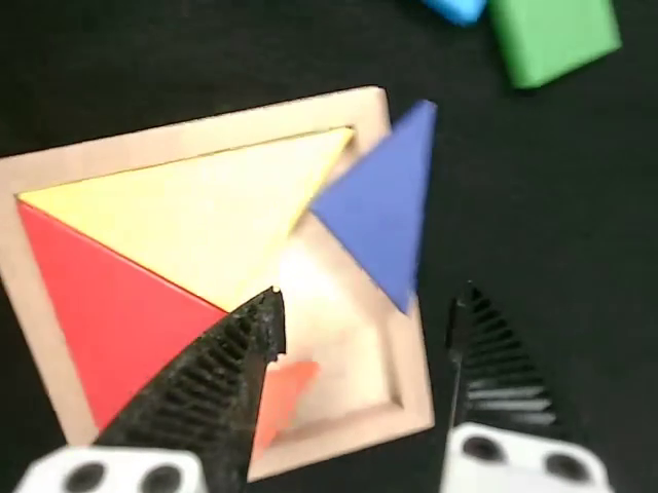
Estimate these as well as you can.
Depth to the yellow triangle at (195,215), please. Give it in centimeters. The camera is 15.5 cm from the yellow triangle at (195,215).
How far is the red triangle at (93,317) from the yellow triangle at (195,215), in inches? Estimated: 1.9 in.
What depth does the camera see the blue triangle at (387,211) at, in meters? That's 0.163 m.
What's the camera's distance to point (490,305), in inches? Around 4.6 in.
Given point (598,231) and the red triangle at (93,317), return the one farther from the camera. Point (598,231) is farther.
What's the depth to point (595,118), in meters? Somewhere near 0.177 m.
